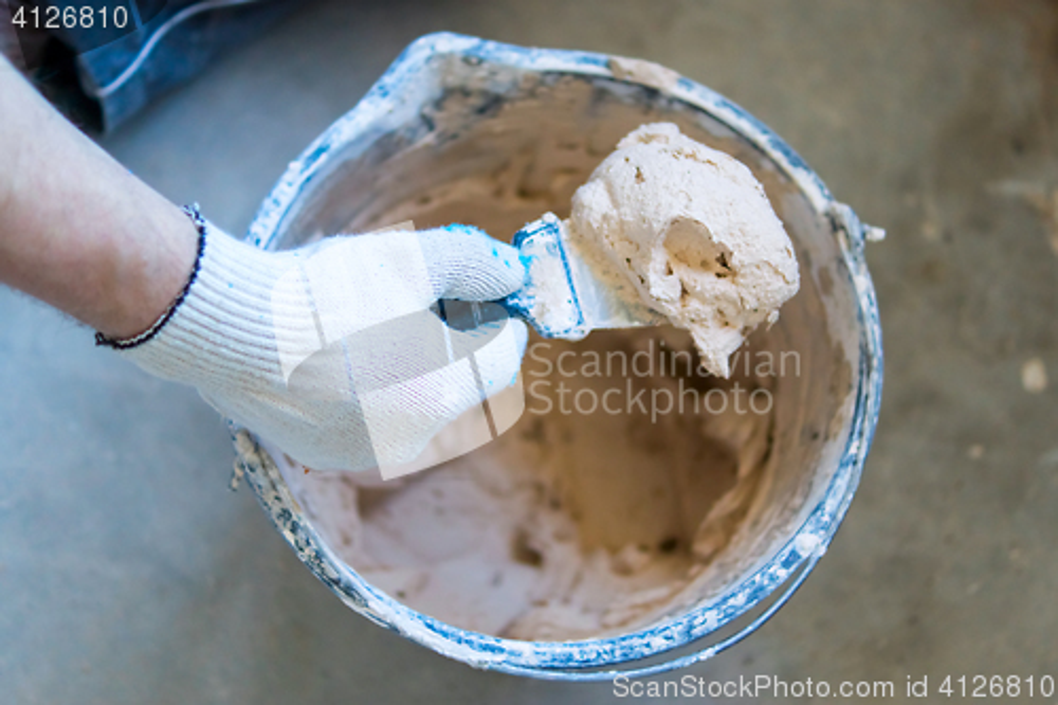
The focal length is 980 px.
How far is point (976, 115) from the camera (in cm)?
65.5
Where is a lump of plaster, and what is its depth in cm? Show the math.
Pixel: (688, 238)
Opposite edges: (612, 153), (769, 322)
Size in the image = sqrt((769 - 612)**2 + (322 - 153)**2) = 231 px
Physical size ~ 10.1 cm
Distance = focal length * physical size / size in the image = 980 * 10.1 / 231 = 42.8 cm
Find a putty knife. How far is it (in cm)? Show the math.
Pixel: (570, 288)
Opposite edges: (513, 244), (654, 324)
Size in the image = sqrt((654 - 513)**2 + (324 - 244)**2) = 162 px
Physical size ~ 7.5 cm
Distance = focal length * physical size / size in the image = 980 * 7.5 / 162 = 45.4 cm
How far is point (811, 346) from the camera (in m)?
0.50
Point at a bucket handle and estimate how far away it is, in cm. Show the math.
Pixel: (673, 661)
Opposite edges: (496, 670), (822, 555)
Size in the image = sqrt((822 - 496)**2 + (670 - 555)**2) = 346 px
Physical size ~ 15.0 cm
Distance = focal length * physical size / size in the image = 980 * 15.0 / 346 = 42.5 cm
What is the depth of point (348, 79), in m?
0.64
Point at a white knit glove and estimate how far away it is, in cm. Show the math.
Pixel: (341, 341)
Opposite edges: (104, 341), (523, 329)
Size in the image = sqrt((523 - 104)**2 + (341 - 329)**2) = 419 px
Physical size ~ 17.9 cm
Distance = focal length * physical size / size in the image = 980 * 17.9 / 419 = 41.9 cm
